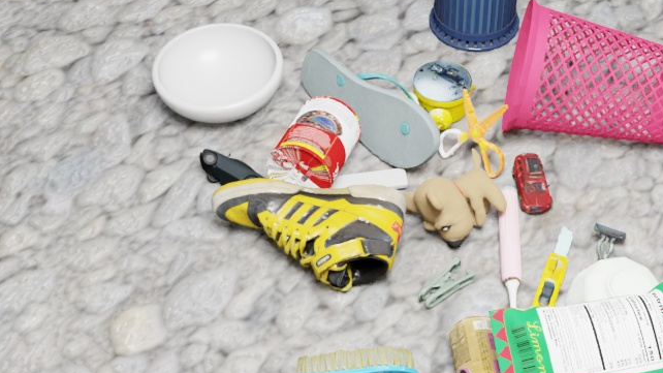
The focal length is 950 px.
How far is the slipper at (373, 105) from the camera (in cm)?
129.1
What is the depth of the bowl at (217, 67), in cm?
131.8
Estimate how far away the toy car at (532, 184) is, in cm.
124.3
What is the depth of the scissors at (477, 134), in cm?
125.5
